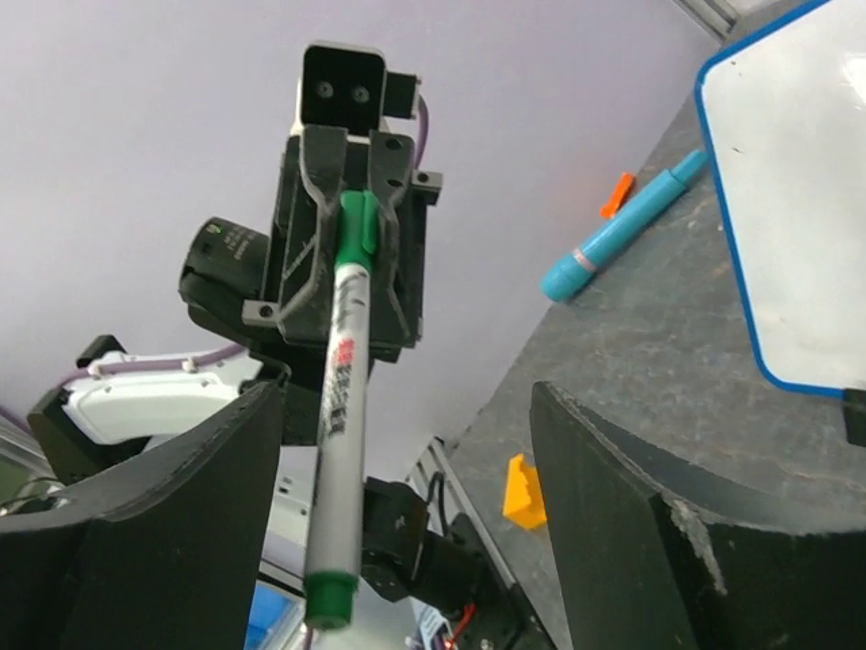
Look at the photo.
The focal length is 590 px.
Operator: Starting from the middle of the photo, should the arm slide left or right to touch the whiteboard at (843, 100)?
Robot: right
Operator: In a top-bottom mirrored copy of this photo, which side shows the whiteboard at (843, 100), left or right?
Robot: right
